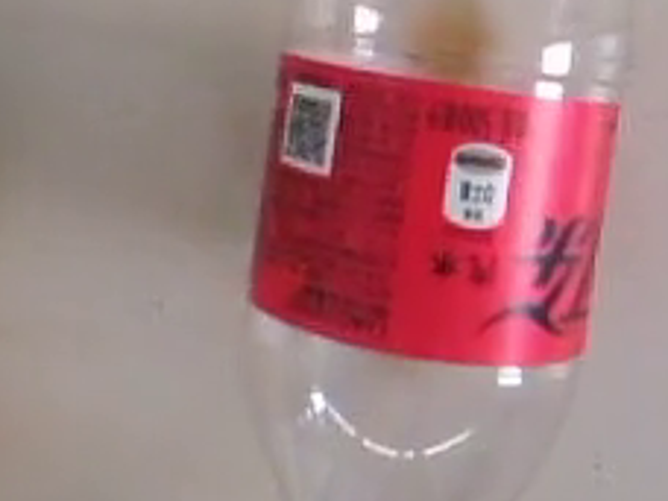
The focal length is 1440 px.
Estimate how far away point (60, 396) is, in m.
0.301
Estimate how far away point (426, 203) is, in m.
0.231
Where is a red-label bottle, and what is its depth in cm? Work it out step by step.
Pixel: (432, 238)
Edges: (265, 191), (599, 241)
Size in pixels = sqrt((599 - 265)**2 + (241 - 191)**2) = 338 px
Real size ~ 5.8 cm
Depth = focal length * real size / size in pixels = 1440 * 5.8 / 338 = 24.7 cm
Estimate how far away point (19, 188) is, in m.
0.299
